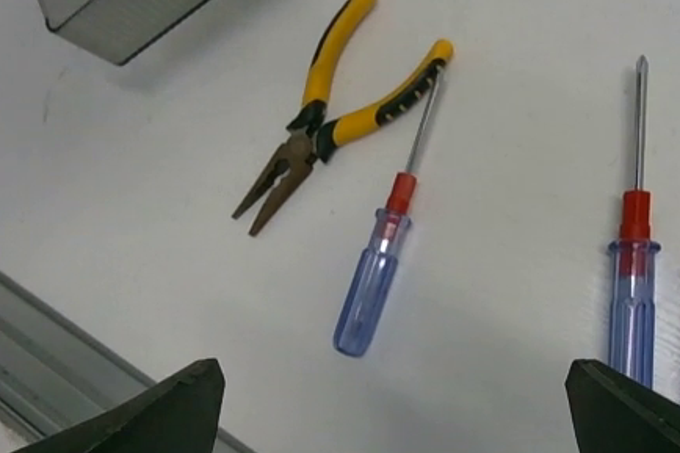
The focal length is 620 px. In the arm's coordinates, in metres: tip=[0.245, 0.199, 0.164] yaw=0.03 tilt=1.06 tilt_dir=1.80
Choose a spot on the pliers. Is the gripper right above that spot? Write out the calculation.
Pliers: pixel (315, 140)
Going straight down, the gripper lands at: (513, 382)
Offset right in the image: about -0.106 m
Offset up in the image: about 0.140 m
Image right, in the arm's axes = (cos(yaw), sin(yaw)) = (cos(0.03), sin(0.03)) = (1.000, 0.030)
Image up, in the arm's axes = (-sin(yaw), cos(yaw)) = (-0.030, 1.000)
Move = offset right * image right + offset up * image up = -0.106 * (1.000, 0.030) + 0.140 * (-0.030, 1.000) = (-0.110, 0.137) m
New position = tip + move = (0.245, 0.199) + (-0.110, 0.137) = (0.135, 0.336) m
Length of the move = sqrt((-0.110)^2 + 0.137^2) = 0.176 m
Lined up (within 0.02 m)? 0.176 >= 0.02, so no
